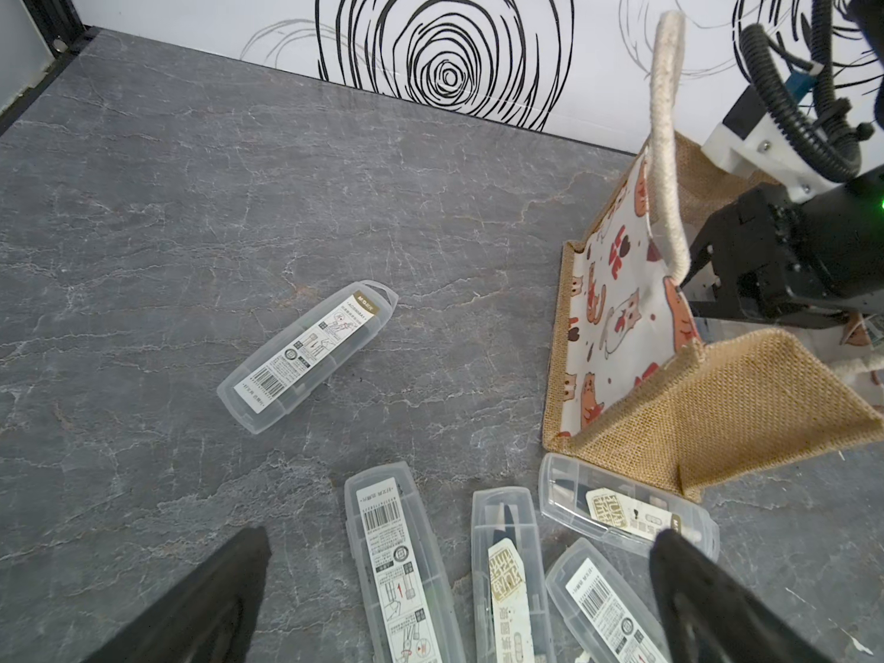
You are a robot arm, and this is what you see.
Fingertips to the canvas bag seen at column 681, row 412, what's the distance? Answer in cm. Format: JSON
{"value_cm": 24.8}
